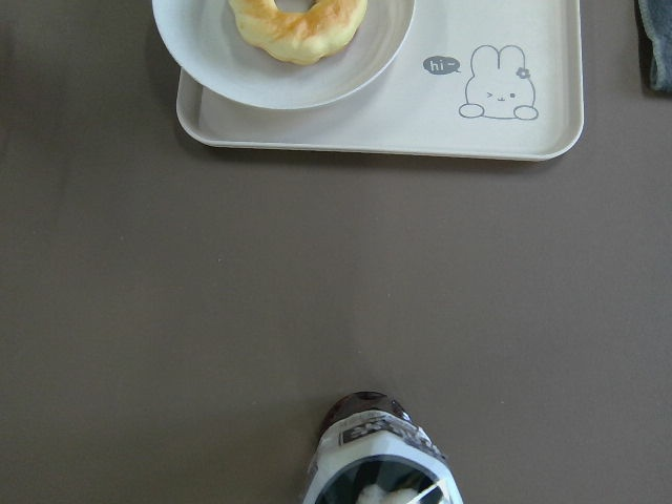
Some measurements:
<question>The spot at pixel (267, 324) — depth in m? Reply in plain English.</question>
<answer>The spot at pixel (267, 324) sits about 0.350 m away.</answer>
<question>Less than 0.1 m from the camera: is that where the spot at pixel (275, 180) is?</question>
<answer>no</answer>
<question>Give me the range from the camera to the spot at pixel (335, 173). Report lengths in m. Reply in plain English.</question>
<answer>Looks like 0.370 m.</answer>
<question>What is the Euclidean distance between the spot at pixel (47, 182) and the spot at pixel (449, 117) in m? Reply in plain English.</question>
<answer>It comes to 0.316 m.</answer>
<question>At what distance from the camera does the spot at pixel (47, 182) appear in m? Reply in plain English.</question>
<answer>The depth is 0.378 m.</answer>
<question>Guess how far the spot at pixel (403, 376) is from the lens. Report lengths in m. Reply in plain English.</question>
<answer>The spot at pixel (403, 376) sits about 0.340 m away.</answer>
<question>I'm checking: the spot at pixel (461, 374) further than 0.8 m from the camera?</question>
<answer>no</answer>
<question>What's the camera's distance to the spot at pixel (449, 117) in m? Reply in plain English.</question>
<answer>It's about 0.374 m away.</answer>
